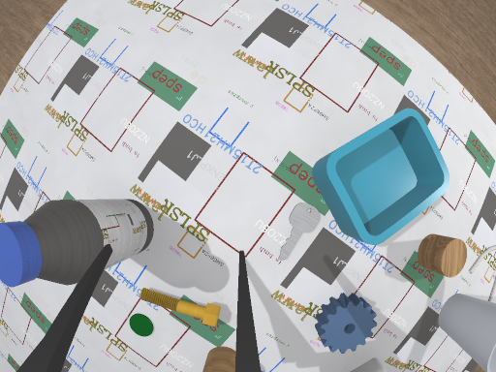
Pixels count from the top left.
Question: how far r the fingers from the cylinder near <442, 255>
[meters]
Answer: The cylinder near <442, 255> is located 0.211m from the end effector's fingertips.

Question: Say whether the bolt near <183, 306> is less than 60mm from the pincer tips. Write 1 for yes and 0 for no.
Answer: 0

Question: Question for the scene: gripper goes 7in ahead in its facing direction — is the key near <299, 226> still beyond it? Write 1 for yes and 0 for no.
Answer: 0

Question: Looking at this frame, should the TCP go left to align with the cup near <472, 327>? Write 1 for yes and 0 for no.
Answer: 0

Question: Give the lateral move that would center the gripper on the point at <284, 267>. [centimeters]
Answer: Lining my fingers up with the point at <284, 267> takes a sideways move of 6.5cm to the right.

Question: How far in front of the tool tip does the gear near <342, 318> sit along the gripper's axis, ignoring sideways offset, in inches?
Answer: Along where the gripper points, the separation between its tips and the gear near <342, 318> is 1.0in.

